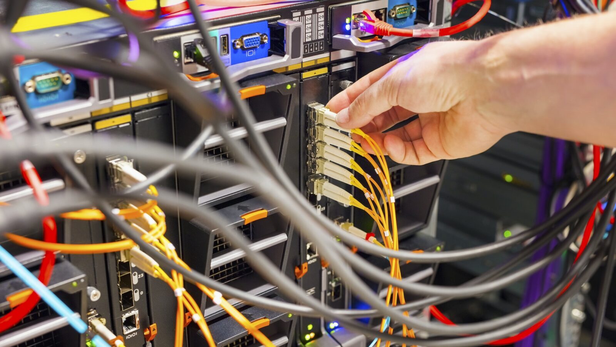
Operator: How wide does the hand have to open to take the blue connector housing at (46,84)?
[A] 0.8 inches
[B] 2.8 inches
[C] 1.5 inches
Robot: C
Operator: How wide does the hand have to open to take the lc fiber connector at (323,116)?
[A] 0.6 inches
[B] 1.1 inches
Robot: A
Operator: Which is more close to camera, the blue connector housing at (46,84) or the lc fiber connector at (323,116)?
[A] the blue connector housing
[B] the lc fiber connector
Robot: A
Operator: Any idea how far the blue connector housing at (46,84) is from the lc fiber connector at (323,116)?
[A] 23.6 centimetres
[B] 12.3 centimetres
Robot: A
